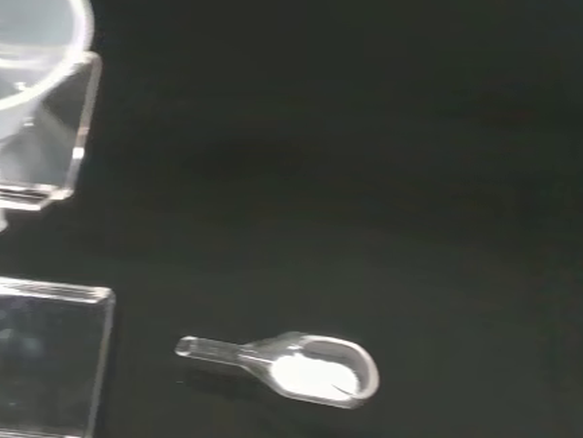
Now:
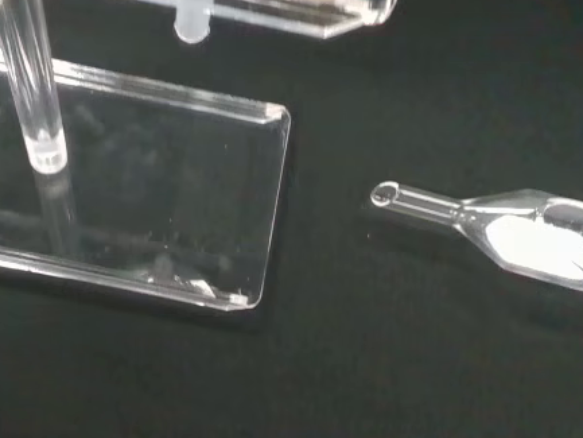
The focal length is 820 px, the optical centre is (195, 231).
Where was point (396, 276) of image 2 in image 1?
[202, 410]
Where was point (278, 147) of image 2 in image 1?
[104, 319]
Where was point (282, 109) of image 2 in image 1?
[108, 291]
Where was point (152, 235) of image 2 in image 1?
[3, 396]
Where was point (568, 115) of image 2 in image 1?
[332, 277]
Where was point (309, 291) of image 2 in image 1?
[131, 429]
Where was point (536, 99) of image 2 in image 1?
[306, 267]
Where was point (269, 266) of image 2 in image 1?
[99, 411]
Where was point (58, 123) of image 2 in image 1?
out of view
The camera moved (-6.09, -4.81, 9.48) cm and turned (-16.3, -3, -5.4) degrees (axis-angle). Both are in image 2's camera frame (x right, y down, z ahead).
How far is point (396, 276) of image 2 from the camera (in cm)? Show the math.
Match in image 1: (202, 410)
Lens distortion: small
Corrected for the turn = (202, 410) rotated by (16.3, 3, 5.4) degrees = (239, 176)
Shift in x = 239 - 396 = -157 px
Pixels from centre = 239 - 195 = 44 px
Depth = (focal length × move right - pixels from centre × move ahead) / shift = (820 × (-6.09) - 44 × 9.48) / (-157) = (-4993.8 - 417.12) / (-157) = -5410.92 / (-157) = 34.5 cm
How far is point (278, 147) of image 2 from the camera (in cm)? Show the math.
Match in image 1: (104, 319)
Lens distortion: small
Corrected for the turn = (104, 319) rotated by (16.3, 3, 5.4) degrees = (150, 77)
Shift in x = 150 - 278 = -128 px
Pixels from centre = 150 - 195 = -45 px
Depth = (focal length × move right - pixels from centre × move ahead) / shift = (820 × (-6.09) - (-45) × 9.48) / (-128) = (-4993.8 - (-426.6)) / (-128) = -4567.2 / (-128) = 35.7 cm
